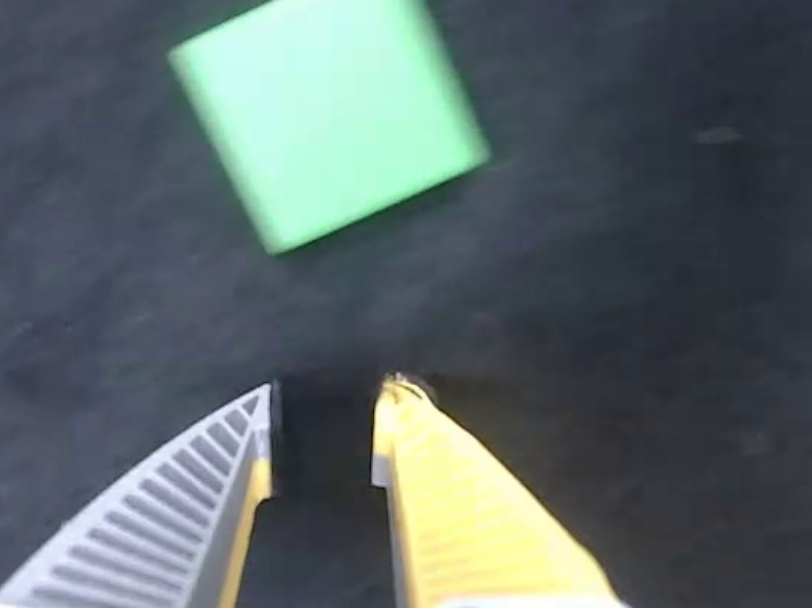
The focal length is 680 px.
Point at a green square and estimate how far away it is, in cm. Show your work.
Pixel: (331, 100)
Edge pixels: (208, 137), (438, 34)
Size in pixels = sqrt((438 - 208)**2 + (137 - 34)**2) = 252 px
True size ~ 4.2 cm
Distance = focal length * true size / size in pixels = 680 * 4.2 / 252 = 11.3 cm
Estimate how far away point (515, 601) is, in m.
0.075
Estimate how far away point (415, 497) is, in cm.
9.6
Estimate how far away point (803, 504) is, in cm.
13.2
